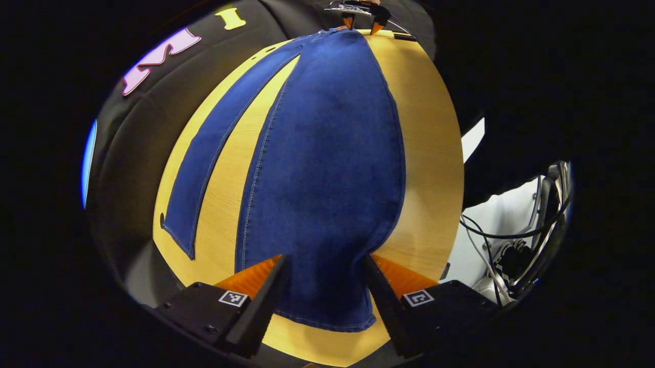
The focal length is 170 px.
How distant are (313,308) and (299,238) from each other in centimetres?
7.8

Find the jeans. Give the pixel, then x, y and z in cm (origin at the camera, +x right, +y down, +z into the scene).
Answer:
(327, 168), at (0.0, -1.8, 13.8)

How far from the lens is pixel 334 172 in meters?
0.14

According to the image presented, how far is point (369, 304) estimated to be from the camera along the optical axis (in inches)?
3.96

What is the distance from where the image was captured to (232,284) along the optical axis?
7.1cm

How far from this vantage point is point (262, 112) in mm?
183

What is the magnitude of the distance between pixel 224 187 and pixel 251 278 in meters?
0.13

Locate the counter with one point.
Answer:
[430,168]

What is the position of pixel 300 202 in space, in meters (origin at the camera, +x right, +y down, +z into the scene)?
(-0.023, 0.014, 0.136)

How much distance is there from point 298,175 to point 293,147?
0.110 ft

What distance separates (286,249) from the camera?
12.8 cm

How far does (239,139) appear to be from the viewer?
17.9cm

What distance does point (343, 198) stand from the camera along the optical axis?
12.8 centimetres

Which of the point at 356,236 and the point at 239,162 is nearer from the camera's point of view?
the point at 356,236

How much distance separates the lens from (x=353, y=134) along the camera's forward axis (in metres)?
0.14

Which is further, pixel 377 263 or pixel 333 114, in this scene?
pixel 333 114

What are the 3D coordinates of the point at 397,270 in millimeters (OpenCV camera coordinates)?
(48, 64, 91)
